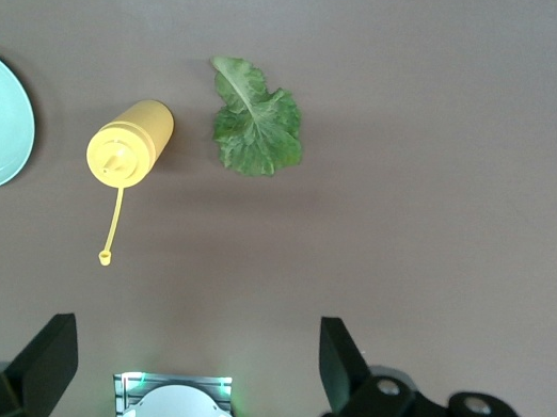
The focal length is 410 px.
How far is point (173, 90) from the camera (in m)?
0.540
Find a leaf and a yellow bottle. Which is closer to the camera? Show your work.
Leaf: at (256, 125), depth ≈ 53.7 cm
Yellow bottle: at (126, 147), depth ≈ 39.0 cm
Comparison: 39.0 < 53.7
Closer: yellow bottle
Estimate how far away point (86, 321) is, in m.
0.660
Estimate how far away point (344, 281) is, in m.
0.629
